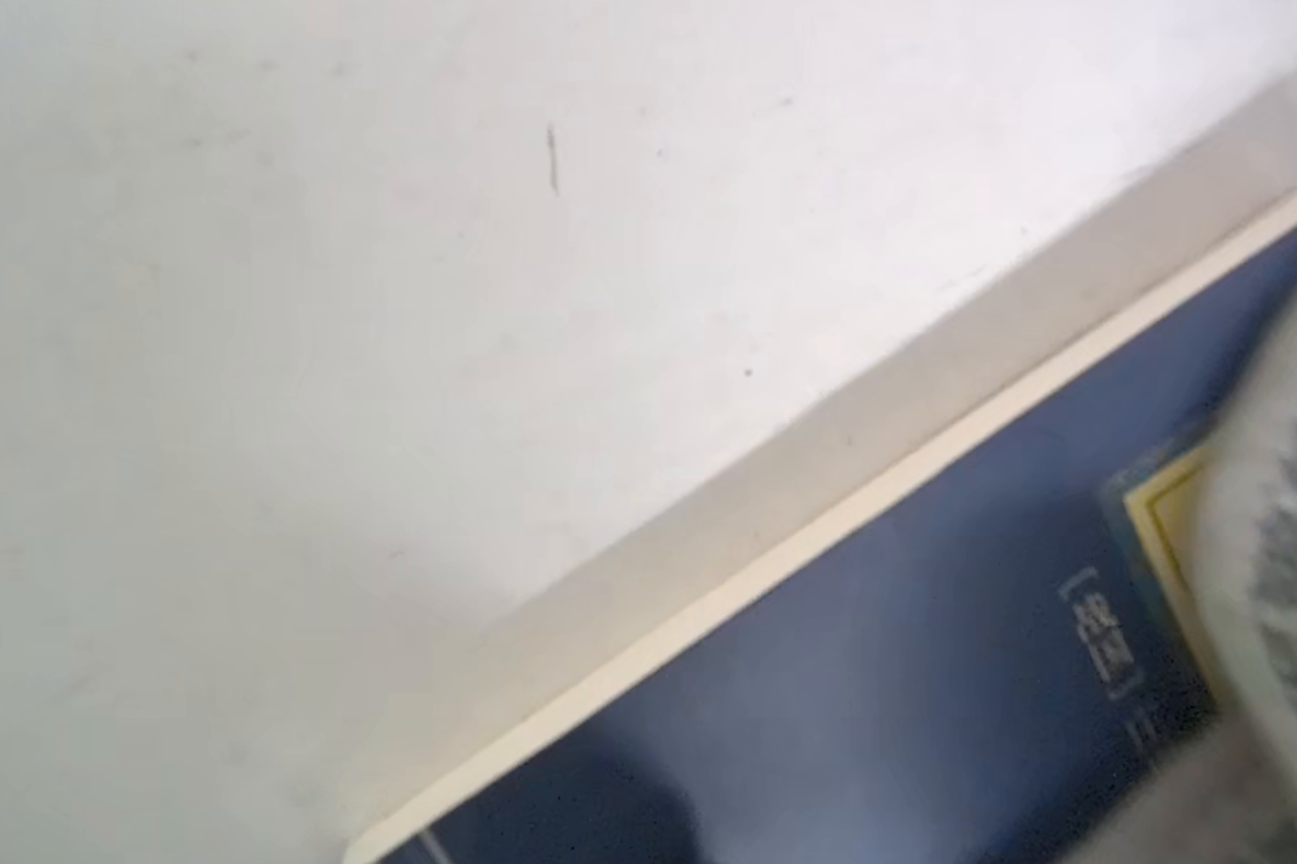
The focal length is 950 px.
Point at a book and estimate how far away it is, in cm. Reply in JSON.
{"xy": [888, 716], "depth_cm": 9.8}
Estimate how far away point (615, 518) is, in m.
0.096
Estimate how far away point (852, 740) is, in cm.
9.7
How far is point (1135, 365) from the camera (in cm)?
10.0
